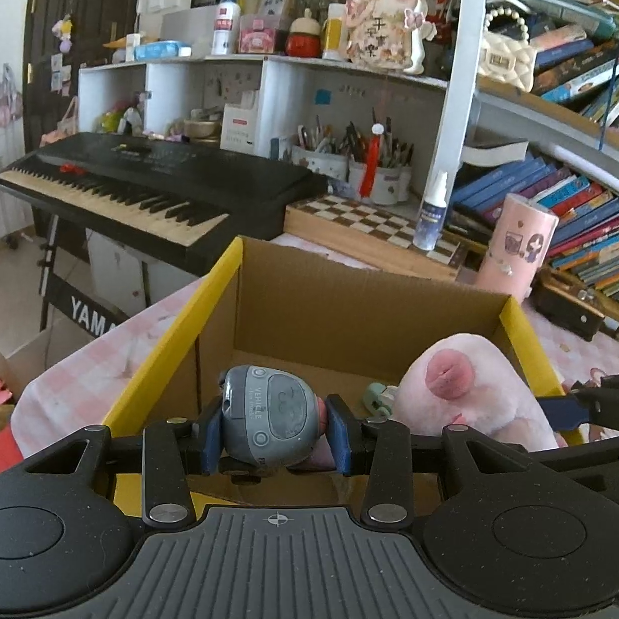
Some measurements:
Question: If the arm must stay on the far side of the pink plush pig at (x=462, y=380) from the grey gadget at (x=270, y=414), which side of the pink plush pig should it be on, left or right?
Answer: right

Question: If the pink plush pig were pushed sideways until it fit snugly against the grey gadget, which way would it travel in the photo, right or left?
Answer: left

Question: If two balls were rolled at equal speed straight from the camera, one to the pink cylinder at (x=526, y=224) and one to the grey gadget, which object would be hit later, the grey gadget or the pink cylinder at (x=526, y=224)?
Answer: the pink cylinder

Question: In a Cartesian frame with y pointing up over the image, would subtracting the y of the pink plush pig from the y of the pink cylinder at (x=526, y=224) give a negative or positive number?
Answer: positive

